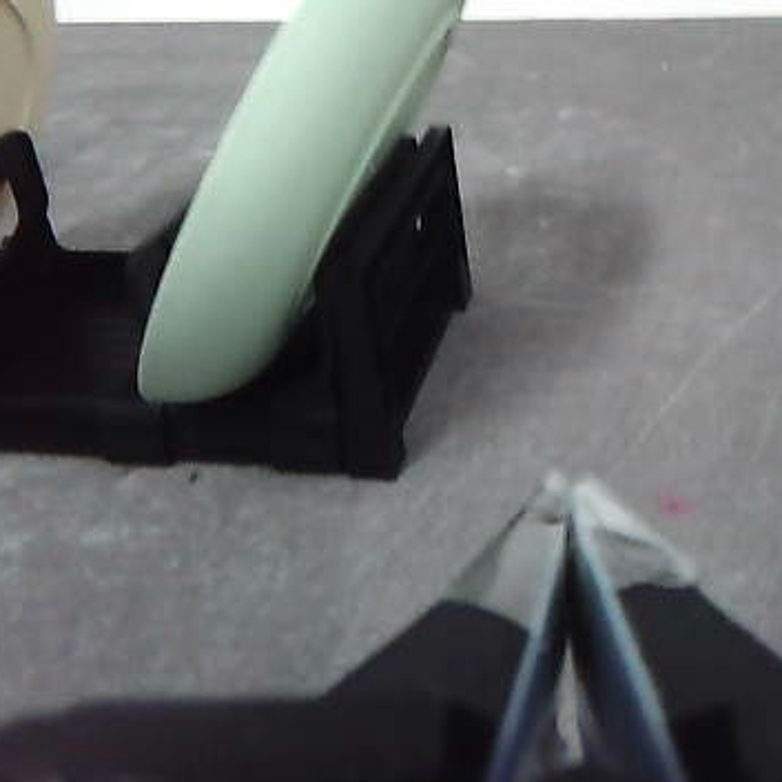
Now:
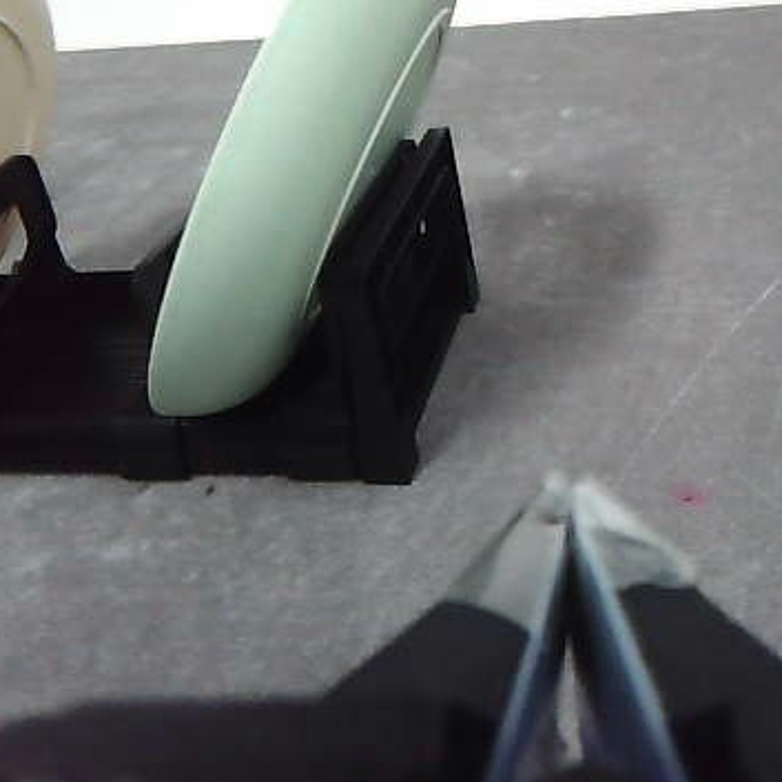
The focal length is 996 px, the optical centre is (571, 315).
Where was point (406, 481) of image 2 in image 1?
[391, 477]
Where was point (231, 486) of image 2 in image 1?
[214, 474]
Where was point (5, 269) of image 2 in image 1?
out of view
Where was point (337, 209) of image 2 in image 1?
[338, 203]
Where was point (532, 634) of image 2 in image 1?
on the gripper
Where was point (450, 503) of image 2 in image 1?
[436, 502]
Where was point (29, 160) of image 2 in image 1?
[25, 136]
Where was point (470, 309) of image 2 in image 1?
[462, 307]
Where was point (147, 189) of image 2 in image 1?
[140, 169]
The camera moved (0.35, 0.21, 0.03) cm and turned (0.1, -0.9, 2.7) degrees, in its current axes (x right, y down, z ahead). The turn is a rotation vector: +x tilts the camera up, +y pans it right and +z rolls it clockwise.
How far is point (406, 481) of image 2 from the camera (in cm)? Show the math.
In image 1: (391, 477)
Lens distortion: small
Corrected for the turn = (391, 477) rotated by (-0.1, 0.9, -2.7) degrees = (415, 486)
Disparity in x = 415 - 406 = 9 px, too small to triangulate
Depth by eye ≈ 32.8 cm
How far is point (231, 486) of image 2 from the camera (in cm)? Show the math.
In image 1: (214, 474)
Lens distortion: small
Corrected for the turn = (214, 474) rotated by (-0.1, 0.9, -2.7) degrees = (239, 491)
Disparity in x = 239 - 231 = 8 px, too small to triangulate
Depth by eye ≈ 33.8 cm
